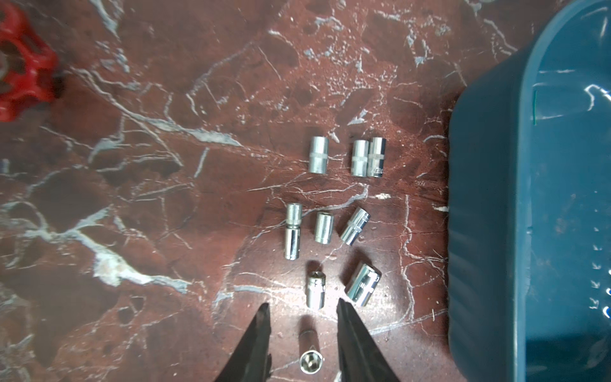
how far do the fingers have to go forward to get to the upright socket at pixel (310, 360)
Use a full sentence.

The axial distance from the jaws to the upright socket at pixel (310, 360) is 0.019 meters.

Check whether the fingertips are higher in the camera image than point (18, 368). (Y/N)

Y.

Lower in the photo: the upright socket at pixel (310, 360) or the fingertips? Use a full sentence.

The upright socket at pixel (310, 360) is lower in the photo.

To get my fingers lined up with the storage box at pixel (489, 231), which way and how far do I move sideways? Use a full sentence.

Compared with the fingertips, the storage box at pixel (489, 231) sits off to the side by 0.100 meters to the right.

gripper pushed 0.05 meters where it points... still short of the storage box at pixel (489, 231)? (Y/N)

N.

